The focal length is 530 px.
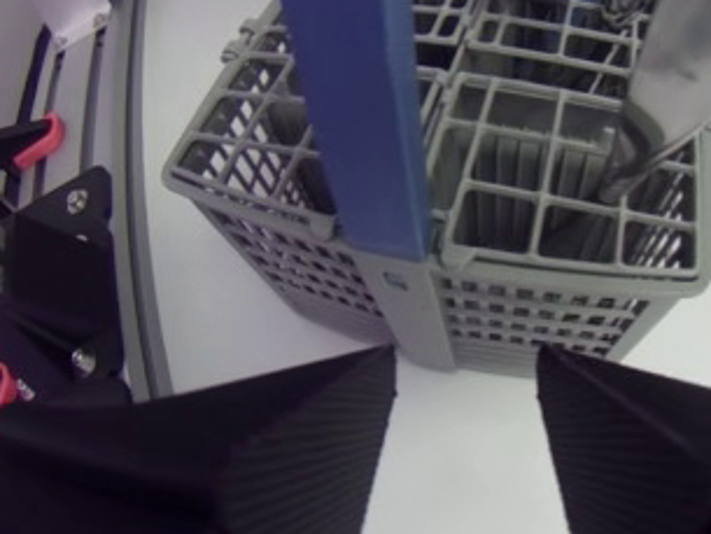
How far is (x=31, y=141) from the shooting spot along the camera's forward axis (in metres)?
0.285

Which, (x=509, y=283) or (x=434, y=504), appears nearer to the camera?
(x=509, y=283)

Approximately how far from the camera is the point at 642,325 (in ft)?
0.446

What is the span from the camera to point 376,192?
10.7cm

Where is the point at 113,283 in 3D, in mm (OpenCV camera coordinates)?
(-116, 10, 234)

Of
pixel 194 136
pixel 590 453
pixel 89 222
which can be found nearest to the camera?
pixel 590 453

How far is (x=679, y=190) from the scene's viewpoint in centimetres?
11.9

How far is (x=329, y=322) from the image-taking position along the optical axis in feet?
0.798

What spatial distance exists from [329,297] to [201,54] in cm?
24.7

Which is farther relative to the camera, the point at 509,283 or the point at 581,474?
the point at 509,283

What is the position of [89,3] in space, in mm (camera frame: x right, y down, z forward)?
(-221, -194, 343)

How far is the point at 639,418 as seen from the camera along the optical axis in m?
0.066

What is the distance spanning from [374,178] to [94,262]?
0.179m

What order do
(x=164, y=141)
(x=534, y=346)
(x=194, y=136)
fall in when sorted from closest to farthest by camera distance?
(x=194, y=136)
(x=534, y=346)
(x=164, y=141)

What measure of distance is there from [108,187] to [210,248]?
0.066m

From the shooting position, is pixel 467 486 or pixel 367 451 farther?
pixel 467 486

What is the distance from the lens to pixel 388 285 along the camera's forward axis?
0.148 meters

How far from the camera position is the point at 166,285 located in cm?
27.9

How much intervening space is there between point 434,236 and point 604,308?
5.2 cm

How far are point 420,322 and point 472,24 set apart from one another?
0.096m

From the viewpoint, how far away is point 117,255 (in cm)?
25.1

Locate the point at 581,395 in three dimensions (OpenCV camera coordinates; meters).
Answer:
(0.042, 0.026, 0.094)

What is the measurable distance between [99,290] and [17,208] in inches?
4.74
